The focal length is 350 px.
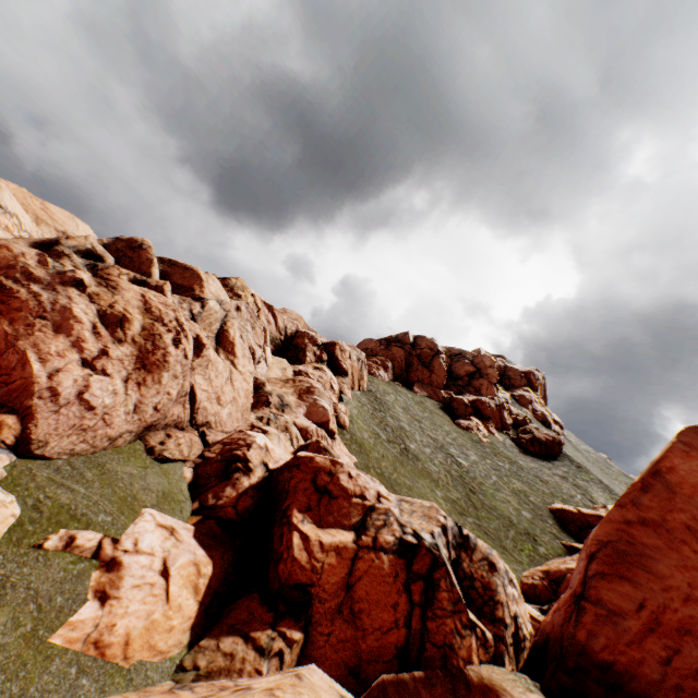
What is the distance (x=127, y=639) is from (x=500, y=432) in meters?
59.9

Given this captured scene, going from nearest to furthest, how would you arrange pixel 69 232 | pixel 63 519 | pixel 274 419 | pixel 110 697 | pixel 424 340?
pixel 110 697
pixel 63 519
pixel 274 419
pixel 424 340
pixel 69 232

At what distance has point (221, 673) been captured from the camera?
27.7 feet

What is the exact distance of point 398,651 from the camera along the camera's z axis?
33.6 feet

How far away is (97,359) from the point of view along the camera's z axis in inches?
465

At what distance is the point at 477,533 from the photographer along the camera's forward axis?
1154 inches

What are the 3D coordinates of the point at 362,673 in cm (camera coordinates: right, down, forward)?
(38, 915, 984)

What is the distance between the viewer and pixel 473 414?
59.5 meters

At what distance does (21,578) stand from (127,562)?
206cm

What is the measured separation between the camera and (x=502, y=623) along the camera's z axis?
1197 centimetres

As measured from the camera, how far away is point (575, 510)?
3616 centimetres

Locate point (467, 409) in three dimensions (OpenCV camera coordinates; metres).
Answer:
(20.23, 10.35, 59.66)

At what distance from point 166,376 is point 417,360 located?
5500 centimetres

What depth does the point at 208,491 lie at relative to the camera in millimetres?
12961

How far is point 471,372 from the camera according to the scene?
7269cm

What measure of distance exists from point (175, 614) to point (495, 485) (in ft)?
124

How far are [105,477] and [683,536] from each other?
65.6 ft

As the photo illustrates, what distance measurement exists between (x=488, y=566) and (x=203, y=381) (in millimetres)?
14534

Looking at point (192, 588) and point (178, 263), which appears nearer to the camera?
point (192, 588)

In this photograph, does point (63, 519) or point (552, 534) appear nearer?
point (63, 519)

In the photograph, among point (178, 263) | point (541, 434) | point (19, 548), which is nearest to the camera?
point (19, 548)

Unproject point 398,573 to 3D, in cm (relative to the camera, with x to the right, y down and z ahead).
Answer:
(163, 734, 1143)

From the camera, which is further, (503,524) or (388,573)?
(503,524)
